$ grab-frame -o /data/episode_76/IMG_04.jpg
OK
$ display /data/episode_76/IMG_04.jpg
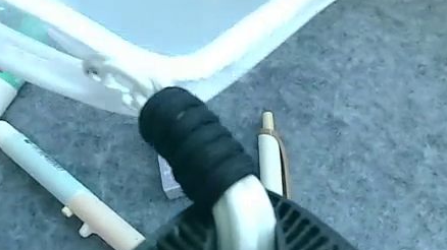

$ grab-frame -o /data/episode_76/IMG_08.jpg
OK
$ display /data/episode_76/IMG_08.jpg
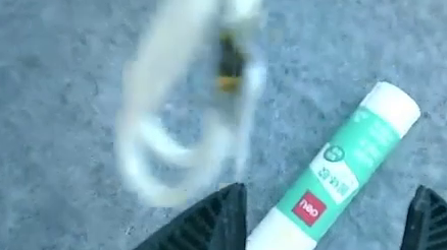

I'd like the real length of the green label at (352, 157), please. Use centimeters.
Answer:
I make the green label at (352, 157) about 4.7 cm.
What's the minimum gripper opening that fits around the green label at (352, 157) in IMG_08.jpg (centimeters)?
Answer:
It's about 1.9 cm across.
